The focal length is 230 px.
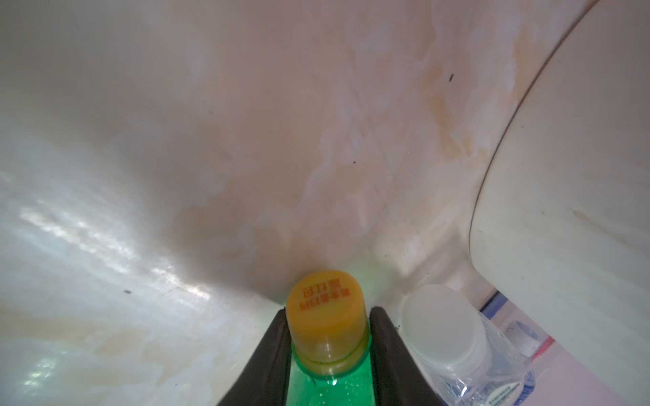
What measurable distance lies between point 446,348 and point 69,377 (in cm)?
14.8

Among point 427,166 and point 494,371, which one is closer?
point 427,166

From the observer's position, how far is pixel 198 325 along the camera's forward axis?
0.087 metres

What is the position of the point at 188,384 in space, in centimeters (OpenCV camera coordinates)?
(-6.0, 7.7, 9.8)

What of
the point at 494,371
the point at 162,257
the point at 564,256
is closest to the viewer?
the point at 162,257

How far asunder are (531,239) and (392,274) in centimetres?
7.4

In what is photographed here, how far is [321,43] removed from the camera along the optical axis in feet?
0.214

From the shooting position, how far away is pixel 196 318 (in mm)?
85

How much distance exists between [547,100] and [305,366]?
15.6cm

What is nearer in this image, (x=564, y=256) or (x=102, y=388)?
(x=102, y=388)

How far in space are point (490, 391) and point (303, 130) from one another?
19.1 centimetres

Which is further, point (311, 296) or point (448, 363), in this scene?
point (448, 363)

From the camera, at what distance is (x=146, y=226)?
0.211 ft

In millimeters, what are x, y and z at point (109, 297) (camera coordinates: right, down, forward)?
(-66, 29, 68)

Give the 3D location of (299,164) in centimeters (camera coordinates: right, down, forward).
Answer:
(-1.0, -0.9, 7.8)

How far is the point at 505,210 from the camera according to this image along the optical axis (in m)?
0.127

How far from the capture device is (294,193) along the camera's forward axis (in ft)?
0.268

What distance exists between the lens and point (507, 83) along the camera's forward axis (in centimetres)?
11.1

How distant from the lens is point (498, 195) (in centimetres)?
13.0

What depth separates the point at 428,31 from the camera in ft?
0.260

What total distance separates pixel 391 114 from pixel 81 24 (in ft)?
0.275

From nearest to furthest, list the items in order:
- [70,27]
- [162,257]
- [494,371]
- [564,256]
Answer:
1. [70,27]
2. [162,257]
3. [564,256]
4. [494,371]

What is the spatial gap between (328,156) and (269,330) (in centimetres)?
6.0
